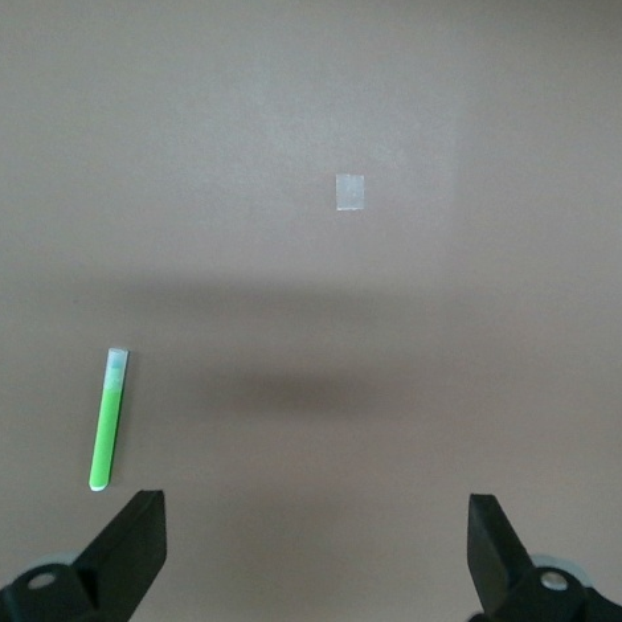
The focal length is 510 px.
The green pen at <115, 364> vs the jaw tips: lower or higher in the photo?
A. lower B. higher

B

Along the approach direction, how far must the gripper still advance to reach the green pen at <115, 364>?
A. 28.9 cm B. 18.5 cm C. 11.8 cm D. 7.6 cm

A

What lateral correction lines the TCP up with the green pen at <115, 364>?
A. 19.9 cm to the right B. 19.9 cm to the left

B

